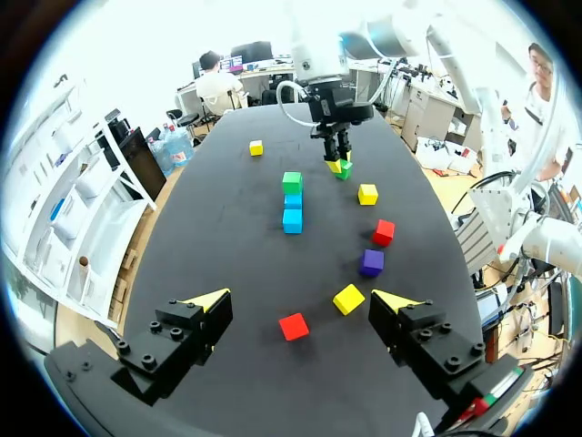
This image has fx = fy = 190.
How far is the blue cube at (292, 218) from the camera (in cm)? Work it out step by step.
True span ≈ 4.0 cm
Edge pixels: (292, 209), (292, 233)
Span in the image = 233 − 209 = 24 px
Depth = focal length × true span / span in the image = 190 × 4.0 / 24 = 31.7 cm
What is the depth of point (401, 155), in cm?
47.8
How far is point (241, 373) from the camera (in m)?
0.197
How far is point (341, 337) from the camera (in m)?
0.229
